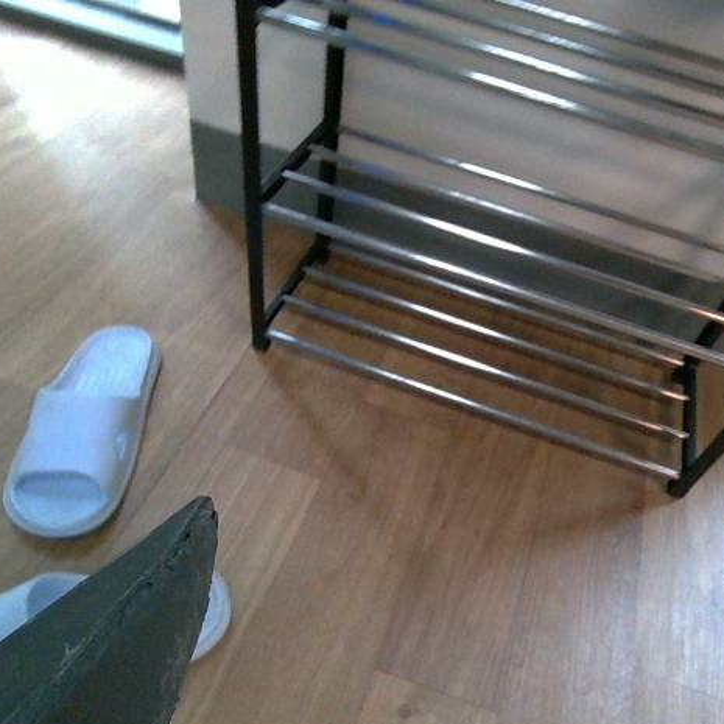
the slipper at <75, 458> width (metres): 0.103
